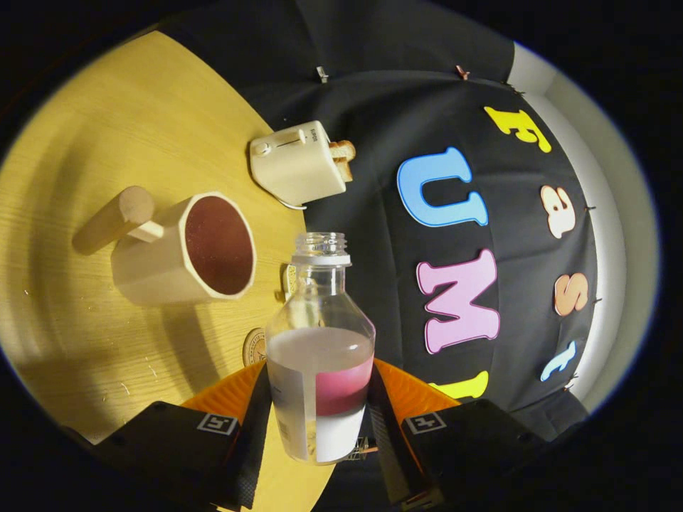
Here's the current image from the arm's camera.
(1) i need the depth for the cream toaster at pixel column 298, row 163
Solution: About 39.2 centimeters
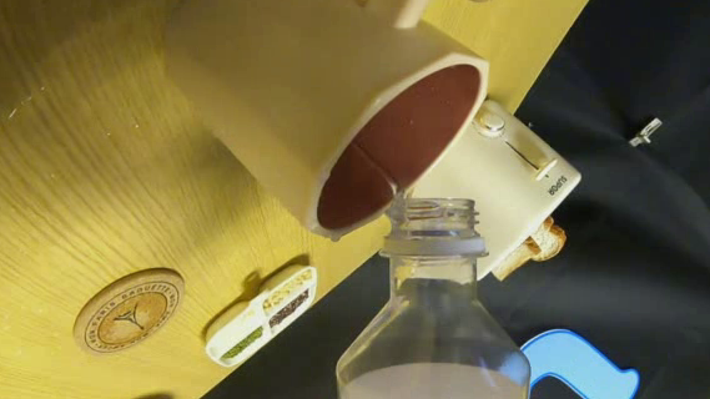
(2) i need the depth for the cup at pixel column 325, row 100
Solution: About 8.6 centimeters
